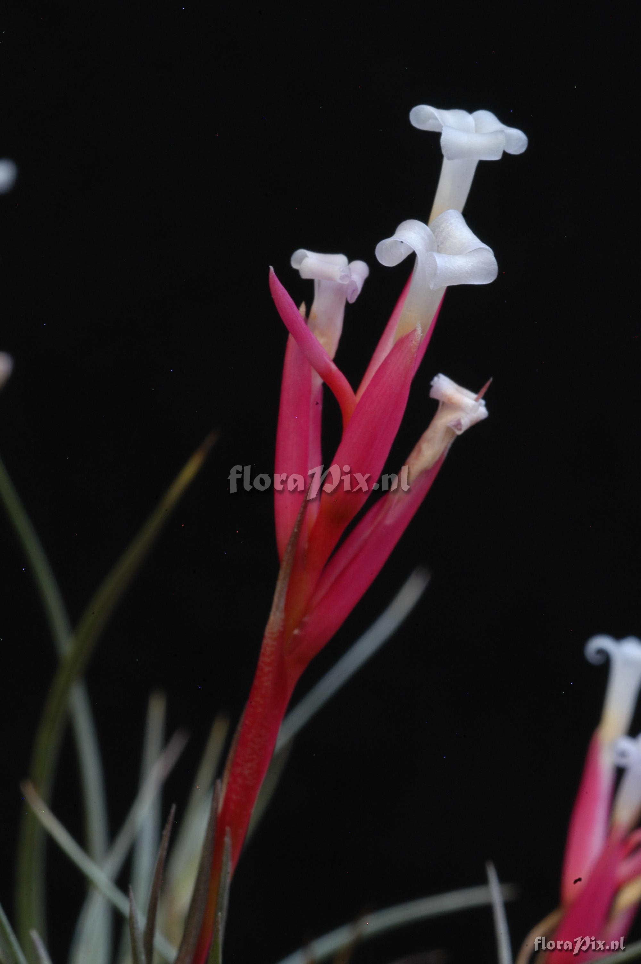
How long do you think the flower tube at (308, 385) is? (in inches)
0.9 inches
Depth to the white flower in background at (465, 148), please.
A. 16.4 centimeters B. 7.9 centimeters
B. 7.9 centimeters
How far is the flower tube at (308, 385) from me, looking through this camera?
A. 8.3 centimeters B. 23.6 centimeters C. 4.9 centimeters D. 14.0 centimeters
A. 8.3 centimeters
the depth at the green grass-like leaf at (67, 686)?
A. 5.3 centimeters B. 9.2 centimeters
B. 9.2 centimeters
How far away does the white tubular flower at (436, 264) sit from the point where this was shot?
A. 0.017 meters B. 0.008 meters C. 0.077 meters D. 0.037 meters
C. 0.077 meters
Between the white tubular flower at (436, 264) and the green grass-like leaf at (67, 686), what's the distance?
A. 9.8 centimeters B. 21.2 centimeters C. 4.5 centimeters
C. 4.5 centimeters
